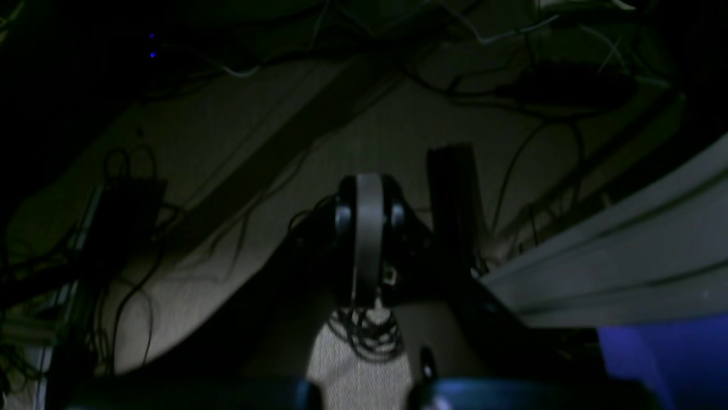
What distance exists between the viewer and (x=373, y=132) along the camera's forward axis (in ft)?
1.268

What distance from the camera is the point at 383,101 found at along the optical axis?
0.397 m

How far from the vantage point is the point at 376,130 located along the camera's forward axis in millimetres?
387

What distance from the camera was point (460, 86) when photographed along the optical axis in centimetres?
38.9

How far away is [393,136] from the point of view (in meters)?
0.382
